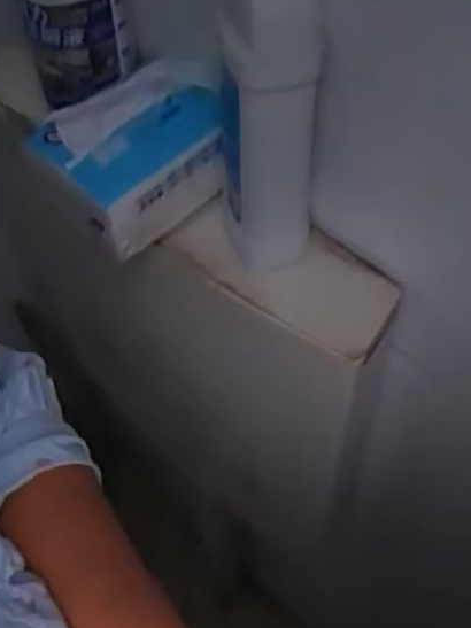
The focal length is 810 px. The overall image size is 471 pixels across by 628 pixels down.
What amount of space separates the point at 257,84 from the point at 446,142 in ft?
0.373

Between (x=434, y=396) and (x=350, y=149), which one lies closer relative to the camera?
(x=350, y=149)

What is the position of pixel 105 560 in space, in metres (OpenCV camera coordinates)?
(-0.058, 0.111, 0.365)

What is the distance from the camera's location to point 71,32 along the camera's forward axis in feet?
1.747

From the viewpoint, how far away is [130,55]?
1.857 ft

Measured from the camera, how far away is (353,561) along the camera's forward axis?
79.8cm

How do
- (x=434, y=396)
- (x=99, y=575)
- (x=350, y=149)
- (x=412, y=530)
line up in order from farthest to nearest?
(x=412, y=530) > (x=434, y=396) > (x=350, y=149) > (x=99, y=575)

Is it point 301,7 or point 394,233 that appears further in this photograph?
point 394,233

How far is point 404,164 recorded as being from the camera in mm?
483

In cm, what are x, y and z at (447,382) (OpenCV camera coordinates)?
(15.2, 4.9, 56.8)

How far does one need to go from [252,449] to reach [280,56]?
0.477m

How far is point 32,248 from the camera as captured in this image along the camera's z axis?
848mm

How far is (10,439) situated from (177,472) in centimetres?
49.5

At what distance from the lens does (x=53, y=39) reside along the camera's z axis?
0.544m

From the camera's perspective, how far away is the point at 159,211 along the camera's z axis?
1.732 ft

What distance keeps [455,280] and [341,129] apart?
0.412 feet

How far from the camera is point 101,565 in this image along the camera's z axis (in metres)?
0.363

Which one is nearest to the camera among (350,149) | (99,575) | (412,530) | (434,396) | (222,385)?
(99,575)

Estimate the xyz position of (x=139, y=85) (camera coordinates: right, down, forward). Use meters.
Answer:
(-0.058, -0.141, 0.524)

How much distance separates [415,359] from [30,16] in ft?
1.110

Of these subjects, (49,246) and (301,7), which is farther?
(49,246)

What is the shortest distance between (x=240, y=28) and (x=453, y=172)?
0.151 m

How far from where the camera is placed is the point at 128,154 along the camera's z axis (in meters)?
0.512
